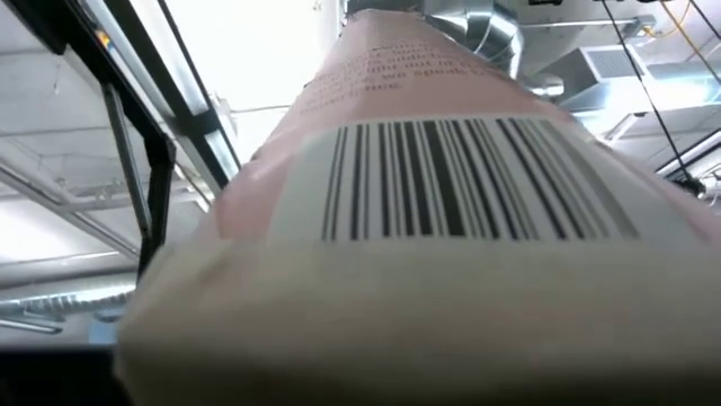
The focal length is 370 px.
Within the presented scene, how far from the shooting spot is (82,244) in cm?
382.4

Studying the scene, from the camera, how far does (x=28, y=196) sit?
8.682 ft

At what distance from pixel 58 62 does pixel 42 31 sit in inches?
76.24

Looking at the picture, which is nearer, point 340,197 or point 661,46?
point 340,197

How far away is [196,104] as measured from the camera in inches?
58.42

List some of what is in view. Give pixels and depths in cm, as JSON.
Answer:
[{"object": "barcode", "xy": [451, 182], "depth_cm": 5.3}]

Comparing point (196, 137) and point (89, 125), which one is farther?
point (89, 125)

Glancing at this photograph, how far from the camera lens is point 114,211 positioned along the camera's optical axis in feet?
10.073

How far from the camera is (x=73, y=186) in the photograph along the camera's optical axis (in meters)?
2.906

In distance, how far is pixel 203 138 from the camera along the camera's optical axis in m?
1.631

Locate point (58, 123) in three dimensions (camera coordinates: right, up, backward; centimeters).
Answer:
(-197.1, 54.0, -237.2)

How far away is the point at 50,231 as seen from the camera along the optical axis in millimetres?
3469

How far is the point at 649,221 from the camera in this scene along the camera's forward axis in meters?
0.046

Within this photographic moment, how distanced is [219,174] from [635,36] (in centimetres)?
241.5

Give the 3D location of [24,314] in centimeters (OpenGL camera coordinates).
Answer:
(-378.8, -123.3, -410.1)

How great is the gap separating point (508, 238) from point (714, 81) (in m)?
2.872

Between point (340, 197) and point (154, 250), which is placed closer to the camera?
point (340, 197)

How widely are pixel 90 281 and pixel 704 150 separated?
6.499 m
